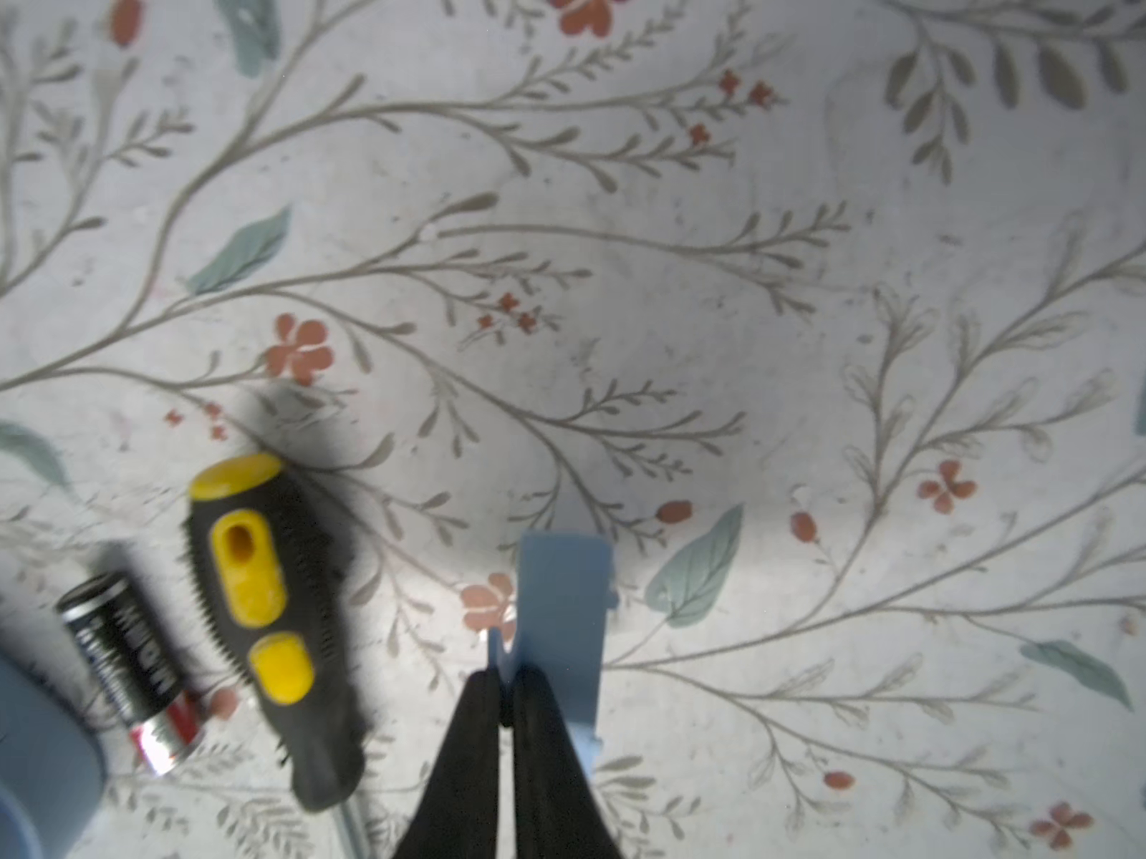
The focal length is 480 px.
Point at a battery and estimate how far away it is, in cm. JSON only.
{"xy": [131, 663], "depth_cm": 11.8}
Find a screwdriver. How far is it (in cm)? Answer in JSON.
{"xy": [269, 610], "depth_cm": 9.8}
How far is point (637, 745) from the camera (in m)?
0.132
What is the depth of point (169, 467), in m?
0.119
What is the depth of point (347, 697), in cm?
12.1
